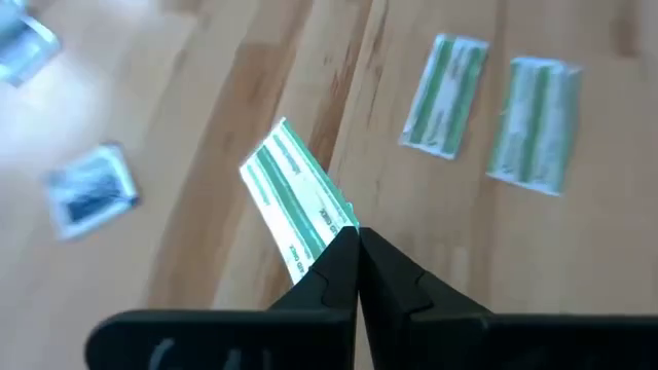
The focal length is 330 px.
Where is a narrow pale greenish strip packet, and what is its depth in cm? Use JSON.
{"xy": [435, 126], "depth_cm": 20.7}
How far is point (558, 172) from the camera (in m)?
0.19
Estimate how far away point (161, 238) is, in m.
0.20
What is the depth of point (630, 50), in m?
0.21
